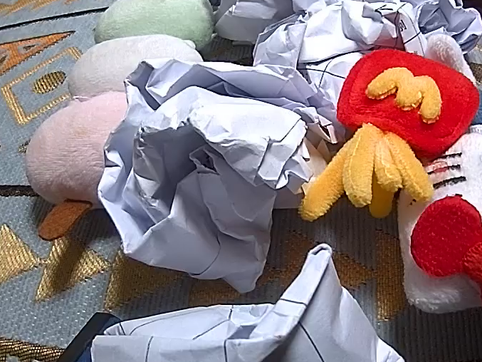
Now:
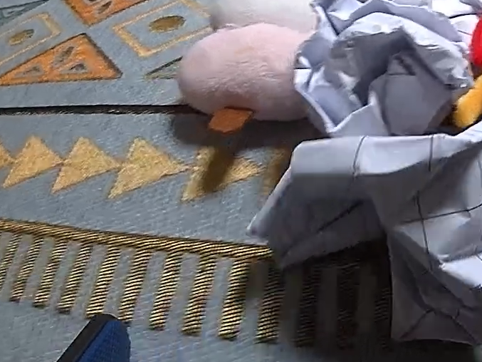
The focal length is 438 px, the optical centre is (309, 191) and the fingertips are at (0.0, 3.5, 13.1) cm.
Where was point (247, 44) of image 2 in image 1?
[81, 127]
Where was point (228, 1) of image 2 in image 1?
[80, 66]
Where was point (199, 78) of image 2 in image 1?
[38, 168]
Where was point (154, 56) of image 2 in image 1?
[29, 124]
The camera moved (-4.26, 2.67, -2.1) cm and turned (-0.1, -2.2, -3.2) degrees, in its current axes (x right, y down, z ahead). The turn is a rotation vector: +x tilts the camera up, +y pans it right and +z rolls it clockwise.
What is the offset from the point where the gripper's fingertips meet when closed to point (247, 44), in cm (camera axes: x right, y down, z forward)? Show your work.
In image 1: (81, 127)
Lens distortion: too large to triangulate
Depth ≈ 14.4 cm
Right of the camera ≈ -2.1 cm
Down from the camera ≈ -5.1 cm
Offset = (right, down, depth) - fingertips = (-2.1, -5.1, 14.4) - (0.0, 3.5, 13.1) = (-2.1, -8.6, 1.3) cm
Between the fingers? no
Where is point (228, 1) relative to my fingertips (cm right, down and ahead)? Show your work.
In image 1: (80, 66)
Lens distortion: too large to triangulate
Depth ≈ 16.5 cm
Right of the camera ≈ -3.3 cm
Down from the camera ≈ -7.7 cm
Offset = (right, down, depth) - fingertips = (-3.3, -7.7, 16.5) - (0.0, 3.5, 13.1) = (-3.3, -11.2, 3.4) cm
Between the fingers? no
